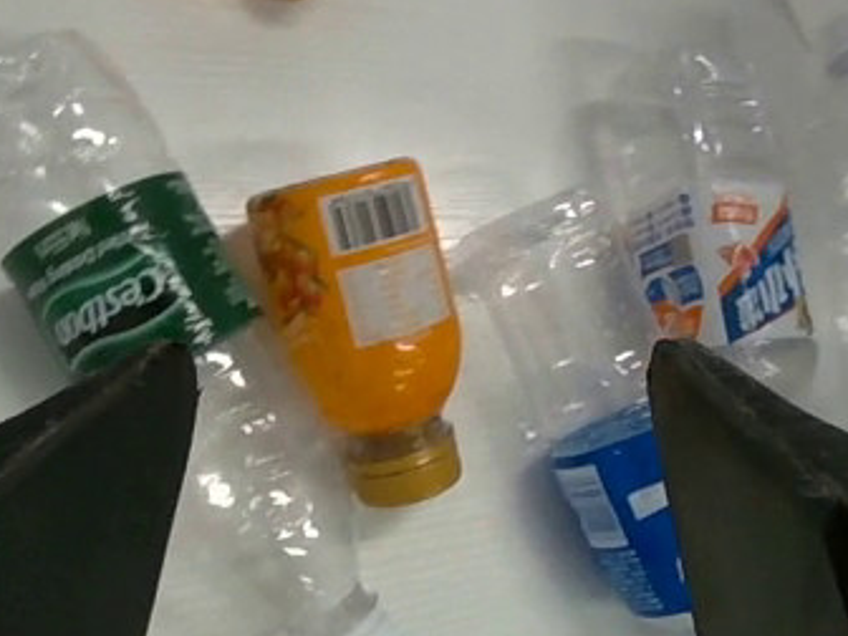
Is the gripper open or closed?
The gripper is open, with its two dark fingers well apart.

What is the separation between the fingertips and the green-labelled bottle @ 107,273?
About 16.2 centimetres.

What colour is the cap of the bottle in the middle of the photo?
The cap is a golden yellow.

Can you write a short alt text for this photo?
A robot gripper's dark fingers over several plastic bottles lying on a pale surface.

